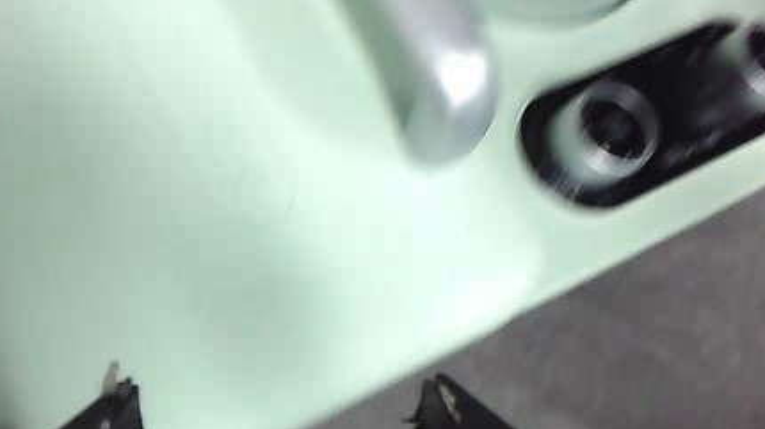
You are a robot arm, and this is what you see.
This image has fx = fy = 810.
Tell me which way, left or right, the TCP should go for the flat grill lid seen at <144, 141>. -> Confirmed: left.
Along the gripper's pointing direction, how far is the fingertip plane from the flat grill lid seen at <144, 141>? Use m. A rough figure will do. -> 0.12 meters more.
